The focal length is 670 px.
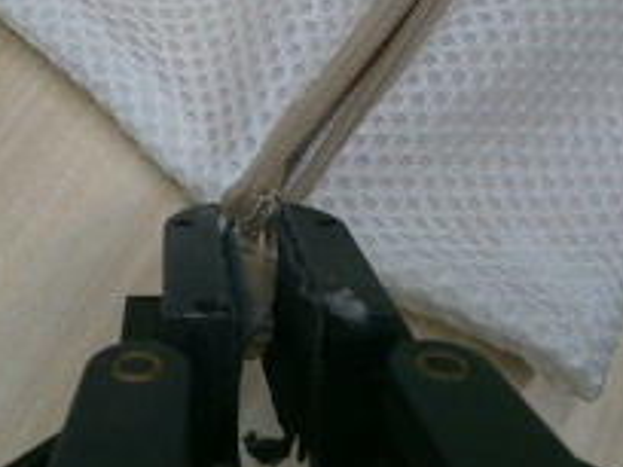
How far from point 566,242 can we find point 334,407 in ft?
0.242

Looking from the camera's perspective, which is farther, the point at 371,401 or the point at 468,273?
the point at 468,273

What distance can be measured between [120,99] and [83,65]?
0.038ft

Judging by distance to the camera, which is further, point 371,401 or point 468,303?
point 468,303

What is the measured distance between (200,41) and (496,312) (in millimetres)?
75

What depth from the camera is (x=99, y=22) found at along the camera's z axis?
0.135 m

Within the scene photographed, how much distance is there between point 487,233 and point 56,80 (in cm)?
9.0

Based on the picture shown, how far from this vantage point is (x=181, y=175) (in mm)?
121

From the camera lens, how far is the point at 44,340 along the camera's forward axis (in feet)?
0.386

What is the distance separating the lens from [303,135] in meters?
0.123

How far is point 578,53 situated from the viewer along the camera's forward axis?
15.4cm

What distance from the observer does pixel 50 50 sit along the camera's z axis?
13.0 cm

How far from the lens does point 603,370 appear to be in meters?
0.131

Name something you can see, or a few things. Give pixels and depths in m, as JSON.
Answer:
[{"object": "zipper", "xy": [374, 47], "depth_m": 0.128}]

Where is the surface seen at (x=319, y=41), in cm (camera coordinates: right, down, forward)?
(0.1, -3.6, 12.3)

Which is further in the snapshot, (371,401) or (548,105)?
(548,105)

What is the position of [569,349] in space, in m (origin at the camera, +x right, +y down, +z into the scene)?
(0.041, 0.019, 0.118)

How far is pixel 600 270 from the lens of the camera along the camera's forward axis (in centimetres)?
13.5
